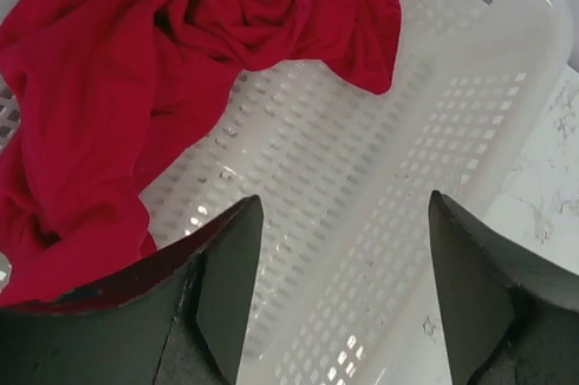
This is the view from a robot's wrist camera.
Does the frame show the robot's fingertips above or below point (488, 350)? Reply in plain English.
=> In the frame, the robot's fingertips are above point (488, 350).
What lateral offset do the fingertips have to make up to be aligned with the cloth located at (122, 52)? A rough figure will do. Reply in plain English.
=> I'd say 11 centimeters to the left.
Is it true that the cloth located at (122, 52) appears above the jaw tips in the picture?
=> Yes.
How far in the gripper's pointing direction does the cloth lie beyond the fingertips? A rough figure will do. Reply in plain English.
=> About 10 centimeters, forward only.
